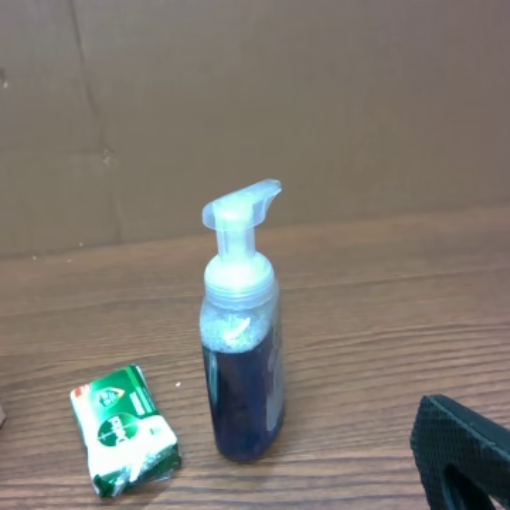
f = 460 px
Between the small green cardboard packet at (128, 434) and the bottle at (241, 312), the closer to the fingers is the bottle.
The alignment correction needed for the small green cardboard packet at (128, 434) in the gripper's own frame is 4.0 cm left and 16.0 cm down.
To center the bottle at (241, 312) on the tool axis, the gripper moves 2.9 cm right and 6.9 cm down.
